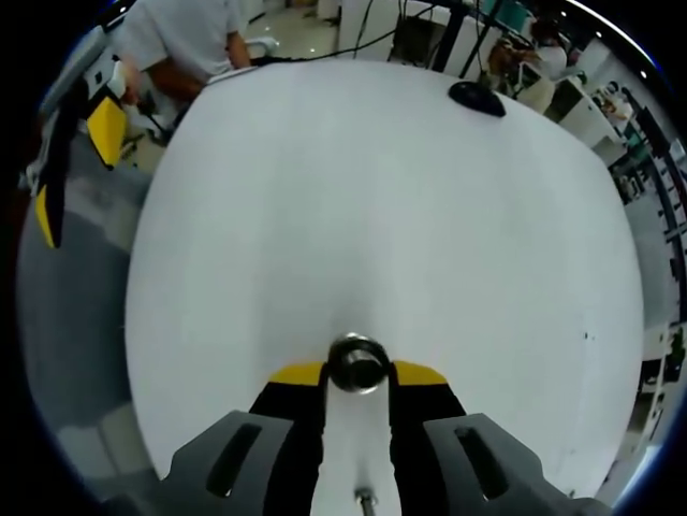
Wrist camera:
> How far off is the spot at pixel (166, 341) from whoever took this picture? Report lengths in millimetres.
Approximately 149 mm.
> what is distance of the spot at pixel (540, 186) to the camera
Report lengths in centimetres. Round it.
23 cm or so.
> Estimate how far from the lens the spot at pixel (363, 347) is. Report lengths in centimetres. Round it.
Somewhere near 12 cm.
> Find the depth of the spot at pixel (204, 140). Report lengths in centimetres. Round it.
I'd estimate 21 cm.
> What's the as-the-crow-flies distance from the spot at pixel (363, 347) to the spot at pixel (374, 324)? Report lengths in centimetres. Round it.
The distance is about 5 cm.
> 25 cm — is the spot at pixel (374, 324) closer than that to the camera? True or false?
true
